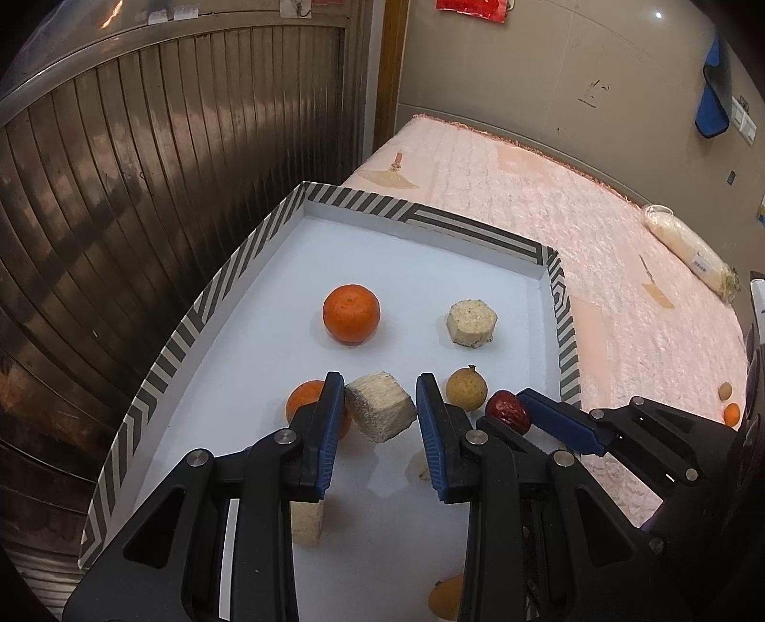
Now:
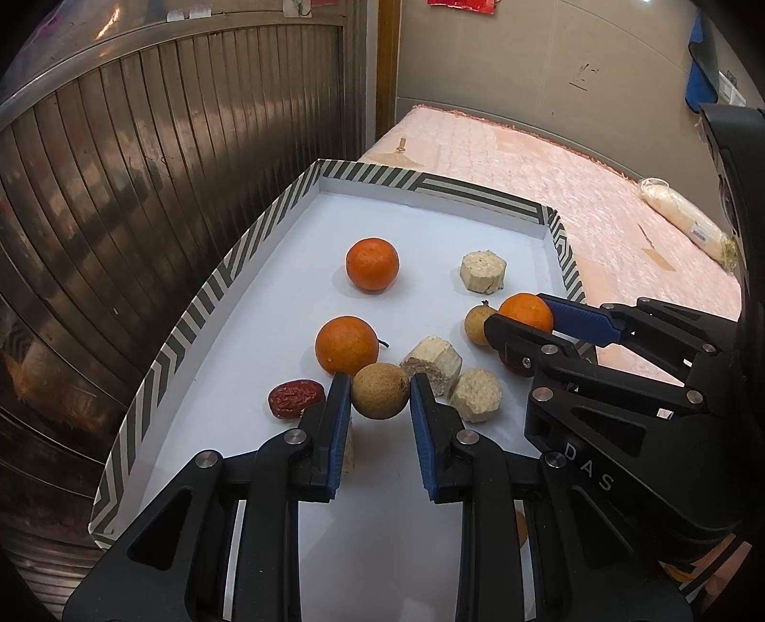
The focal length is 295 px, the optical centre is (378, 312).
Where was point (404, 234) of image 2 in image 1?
[390, 272]
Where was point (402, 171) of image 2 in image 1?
[392, 200]
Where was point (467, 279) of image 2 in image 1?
[454, 332]
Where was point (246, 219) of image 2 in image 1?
[231, 234]
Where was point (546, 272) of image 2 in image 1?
[540, 321]
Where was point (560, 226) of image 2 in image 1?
[559, 271]
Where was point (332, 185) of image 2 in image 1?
[317, 210]
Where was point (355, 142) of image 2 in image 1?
[352, 150]
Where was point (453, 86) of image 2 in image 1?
[457, 95]
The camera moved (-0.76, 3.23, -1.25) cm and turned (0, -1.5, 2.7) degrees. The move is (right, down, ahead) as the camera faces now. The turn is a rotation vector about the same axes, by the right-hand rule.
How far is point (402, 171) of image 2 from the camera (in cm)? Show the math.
In image 1: (392, 200)
Lens distortion: too large to triangulate
Estimated depth ≈ 23.2 cm
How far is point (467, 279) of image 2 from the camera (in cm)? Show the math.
In image 1: (454, 332)
Lens distortion: small
Without the rotation = (454, 332) rotated by (0, 1.5, -2.7) degrees = (463, 328)
Disparity in y = 328 - 279 = 49 px
Pixels from centre = 328 - 312 = 16 px
Depth = (focal length * move down - pixels from centre * move ahead) / disparity = (295 * 3.23 - 16 * (-1.25)) / 49 = (952.85 - (-20)) / 49 = 972.85 / 49 = 19.9 cm
